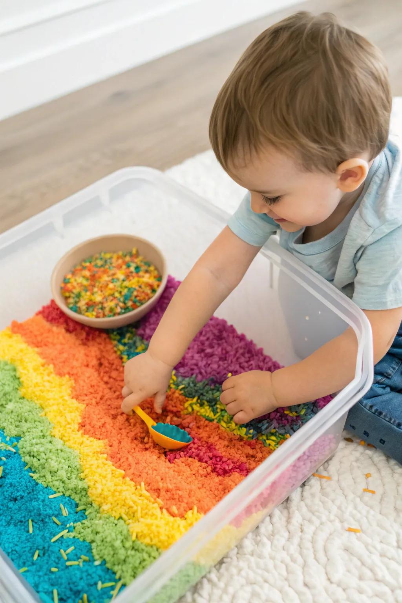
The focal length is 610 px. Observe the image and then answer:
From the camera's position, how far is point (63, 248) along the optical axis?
114 cm

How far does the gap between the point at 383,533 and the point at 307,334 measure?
1.05ft

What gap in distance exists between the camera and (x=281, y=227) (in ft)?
2.61

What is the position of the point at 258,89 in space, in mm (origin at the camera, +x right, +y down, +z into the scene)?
(58, -214, 614)

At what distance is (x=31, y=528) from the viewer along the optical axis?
740 mm

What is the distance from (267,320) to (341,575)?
0.45 m

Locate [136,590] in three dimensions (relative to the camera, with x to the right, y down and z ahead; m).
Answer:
(-0.06, 0.29, 0.61)

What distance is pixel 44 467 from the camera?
2.62 feet

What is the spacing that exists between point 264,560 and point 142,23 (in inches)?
60.6

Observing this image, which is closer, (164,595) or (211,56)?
(164,595)

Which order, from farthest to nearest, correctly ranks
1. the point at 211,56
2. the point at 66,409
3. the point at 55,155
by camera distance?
the point at 211,56 → the point at 55,155 → the point at 66,409

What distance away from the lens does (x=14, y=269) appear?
3.58 feet

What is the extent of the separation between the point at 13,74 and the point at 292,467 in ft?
4.32

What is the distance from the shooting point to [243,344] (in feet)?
3.24

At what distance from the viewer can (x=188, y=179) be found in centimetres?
137

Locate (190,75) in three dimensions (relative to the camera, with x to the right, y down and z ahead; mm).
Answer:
(-30, -661, 1772)

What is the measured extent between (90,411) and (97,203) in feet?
1.37

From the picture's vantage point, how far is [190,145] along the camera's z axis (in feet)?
4.93

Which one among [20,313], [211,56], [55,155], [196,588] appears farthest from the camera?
[211,56]

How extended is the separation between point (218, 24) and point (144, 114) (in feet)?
1.76

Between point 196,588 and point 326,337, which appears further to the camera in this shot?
point 326,337

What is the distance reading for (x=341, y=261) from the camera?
81 cm

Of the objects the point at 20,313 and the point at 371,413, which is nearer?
the point at 371,413
